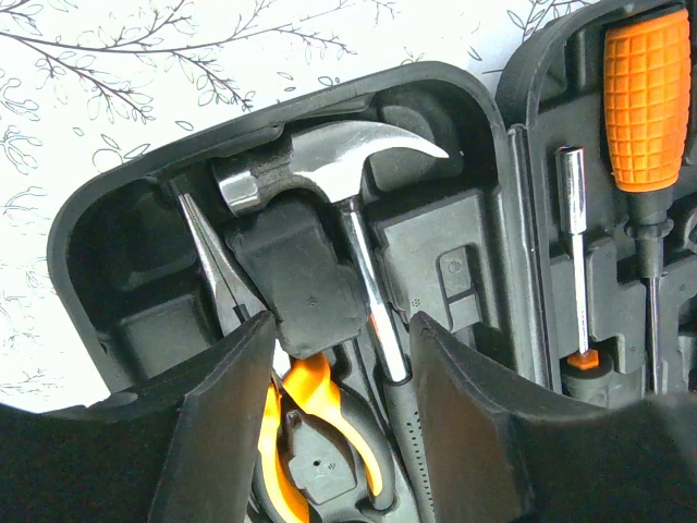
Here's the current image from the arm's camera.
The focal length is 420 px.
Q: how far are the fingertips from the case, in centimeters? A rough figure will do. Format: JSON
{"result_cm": 5}
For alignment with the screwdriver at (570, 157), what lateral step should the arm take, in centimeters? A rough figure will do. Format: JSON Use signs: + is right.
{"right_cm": 9}
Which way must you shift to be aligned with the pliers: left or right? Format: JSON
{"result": "left"}
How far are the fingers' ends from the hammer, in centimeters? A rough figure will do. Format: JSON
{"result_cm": 6}
